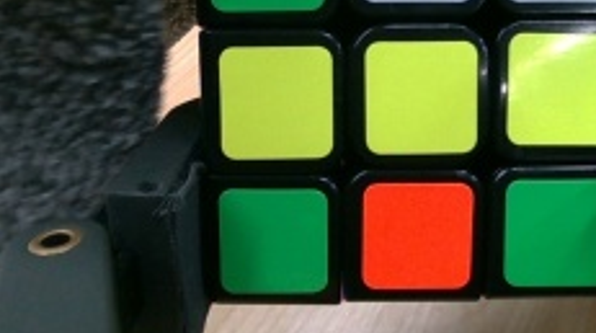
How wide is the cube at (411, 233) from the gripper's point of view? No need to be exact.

2 cm

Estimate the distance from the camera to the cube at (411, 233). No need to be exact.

9 cm

